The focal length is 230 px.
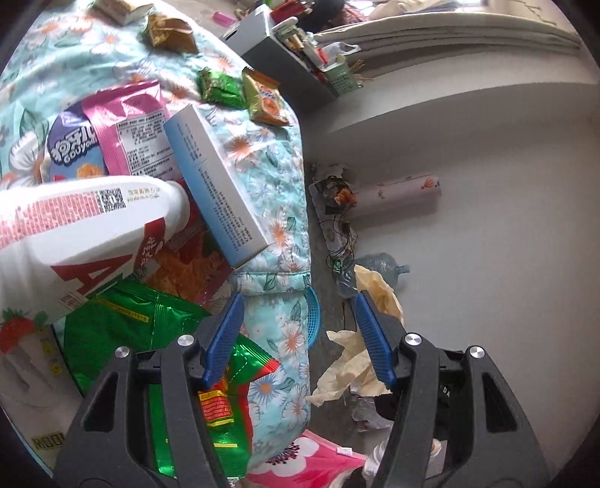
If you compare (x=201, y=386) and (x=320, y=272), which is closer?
(x=201, y=386)

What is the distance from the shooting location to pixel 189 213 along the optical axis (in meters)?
0.155

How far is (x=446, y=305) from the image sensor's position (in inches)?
52.71

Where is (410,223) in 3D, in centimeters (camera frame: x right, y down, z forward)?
(76.6, -10.8, 149.9)

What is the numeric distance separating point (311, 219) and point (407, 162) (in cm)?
85.3

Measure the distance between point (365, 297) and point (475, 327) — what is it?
1717 mm

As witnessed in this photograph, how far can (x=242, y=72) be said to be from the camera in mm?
270

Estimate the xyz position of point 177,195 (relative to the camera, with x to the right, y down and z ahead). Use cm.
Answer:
(-8.3, -2.9, 13.8)

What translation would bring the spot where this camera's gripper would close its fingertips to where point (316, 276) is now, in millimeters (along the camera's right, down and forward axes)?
(85, 184, 1187)

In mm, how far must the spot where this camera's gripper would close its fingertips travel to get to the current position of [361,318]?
38

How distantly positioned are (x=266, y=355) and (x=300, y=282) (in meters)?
0.154

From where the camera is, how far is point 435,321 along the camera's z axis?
4.488ft

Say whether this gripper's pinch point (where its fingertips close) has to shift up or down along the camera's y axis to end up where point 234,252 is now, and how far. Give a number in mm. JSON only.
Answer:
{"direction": "up", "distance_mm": 26}

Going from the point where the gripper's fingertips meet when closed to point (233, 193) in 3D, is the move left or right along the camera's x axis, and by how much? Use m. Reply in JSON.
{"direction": "left", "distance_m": 0.044}

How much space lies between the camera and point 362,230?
168.4cm

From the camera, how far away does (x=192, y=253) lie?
0.587ft

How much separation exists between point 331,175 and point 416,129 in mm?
649

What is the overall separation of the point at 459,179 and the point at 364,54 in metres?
1.031

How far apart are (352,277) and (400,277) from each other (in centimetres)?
38.0

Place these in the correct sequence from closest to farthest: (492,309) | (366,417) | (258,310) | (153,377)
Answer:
(153,377)
(258,310)
(492,309)
(366,417)

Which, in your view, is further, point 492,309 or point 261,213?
point 492,309

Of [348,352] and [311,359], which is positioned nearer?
[348,352]

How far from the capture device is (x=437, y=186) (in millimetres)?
1203

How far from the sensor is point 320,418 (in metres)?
1.069

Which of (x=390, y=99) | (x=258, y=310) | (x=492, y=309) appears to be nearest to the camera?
(x=258, y=310)

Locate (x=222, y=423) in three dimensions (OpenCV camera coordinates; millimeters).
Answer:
(-69, 162, 145)

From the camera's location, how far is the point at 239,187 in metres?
0.148
